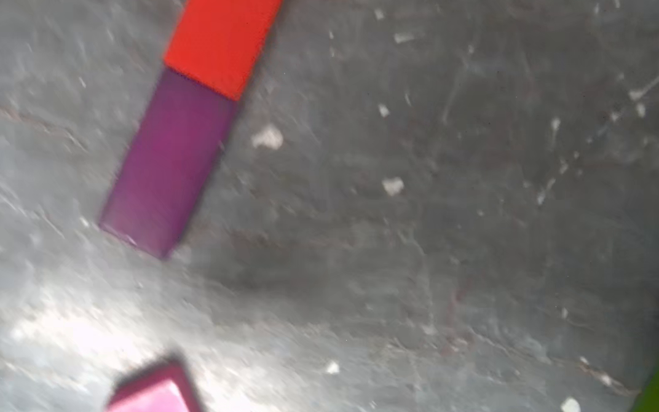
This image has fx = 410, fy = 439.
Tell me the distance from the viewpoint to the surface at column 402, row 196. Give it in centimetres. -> 17.9 centimetres.
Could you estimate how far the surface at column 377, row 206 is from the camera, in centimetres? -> 17.7 centimetres.
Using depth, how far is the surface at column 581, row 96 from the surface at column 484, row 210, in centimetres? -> 5.5 centimetres.
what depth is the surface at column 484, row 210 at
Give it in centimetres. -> 18.8 centimetres.
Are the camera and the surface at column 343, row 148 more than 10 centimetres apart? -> Yes.
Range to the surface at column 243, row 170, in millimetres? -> 162 millimetres.
